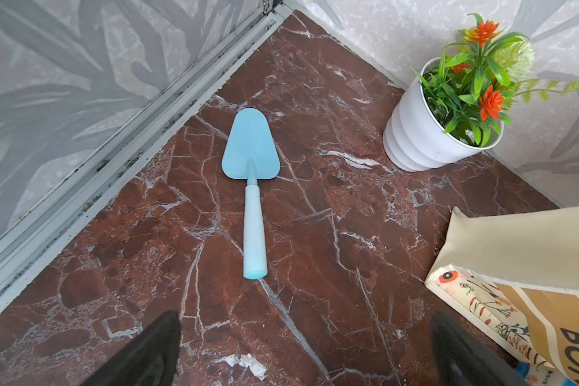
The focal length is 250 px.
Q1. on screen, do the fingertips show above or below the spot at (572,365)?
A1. Above

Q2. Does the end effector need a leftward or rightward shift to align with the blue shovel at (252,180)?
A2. Left

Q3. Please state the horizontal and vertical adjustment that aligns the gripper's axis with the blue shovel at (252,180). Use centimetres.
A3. 6.8 cm to the left, 4.5 cm down

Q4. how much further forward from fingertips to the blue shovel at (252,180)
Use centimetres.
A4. 21.6 cm

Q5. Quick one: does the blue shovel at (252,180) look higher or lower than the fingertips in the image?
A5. Higher

